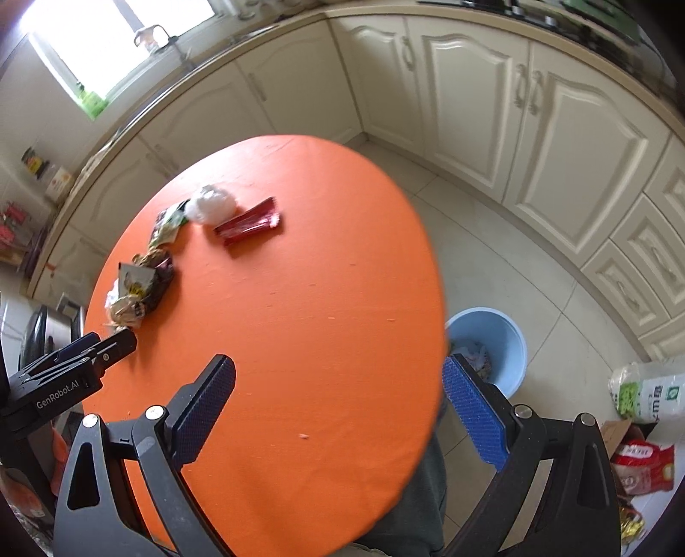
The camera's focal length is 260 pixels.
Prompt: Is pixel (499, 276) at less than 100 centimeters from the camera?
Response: yep

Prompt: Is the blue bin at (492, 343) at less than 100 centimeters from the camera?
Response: yep

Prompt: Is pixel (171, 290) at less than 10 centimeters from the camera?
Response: nope

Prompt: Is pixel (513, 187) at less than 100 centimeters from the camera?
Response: yep

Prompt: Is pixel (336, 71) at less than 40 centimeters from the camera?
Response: nope

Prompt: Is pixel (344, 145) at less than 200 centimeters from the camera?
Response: yep

